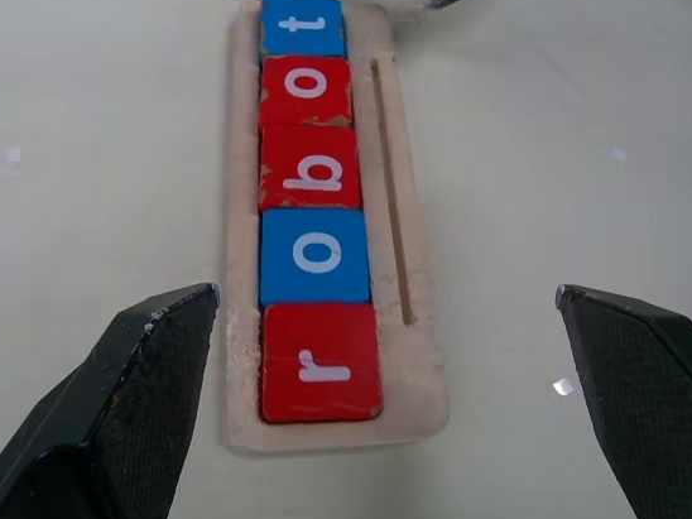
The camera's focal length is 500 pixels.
distance from camera to the spot at column 643, row 389: 7cm.
distance from camera to the spot at column 440, row 82: 18cm.
distance from camera to the spot at column 606, row 398: 8cm.
distance from camera to the spot at column 277, row 39: 18cm.
distance from camera to the spot at column 128, row 345: 7cm.
distance from camera to the spot at column 356, row 65: 18cm.
the spot at column 131, row 288 camera distance: 15cm.
the spot at column 277, row 39 → the spot at column 440, row 82 length: 6cm.
